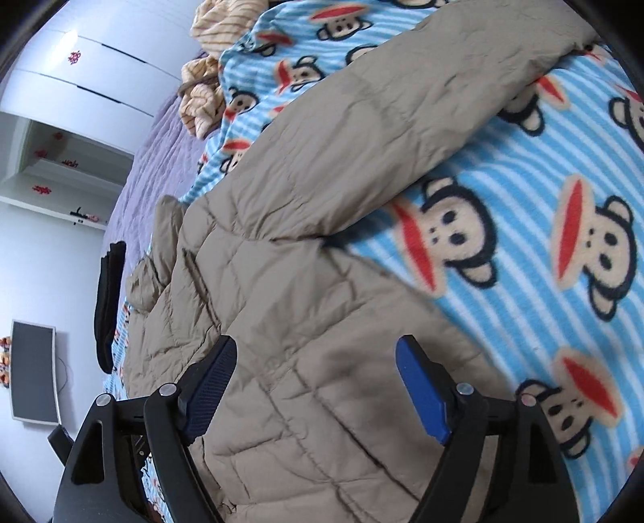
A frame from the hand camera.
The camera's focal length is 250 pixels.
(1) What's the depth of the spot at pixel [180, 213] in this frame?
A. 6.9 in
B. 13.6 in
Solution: B
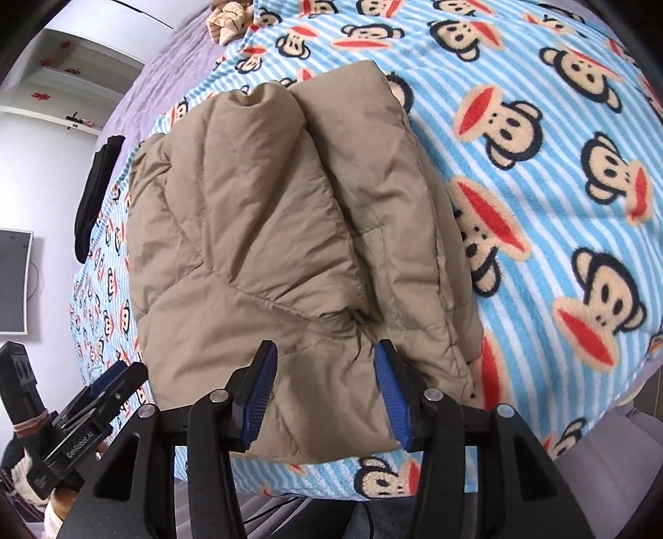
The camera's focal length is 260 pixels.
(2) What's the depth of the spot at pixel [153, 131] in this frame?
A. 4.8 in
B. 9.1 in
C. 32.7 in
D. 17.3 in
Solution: D
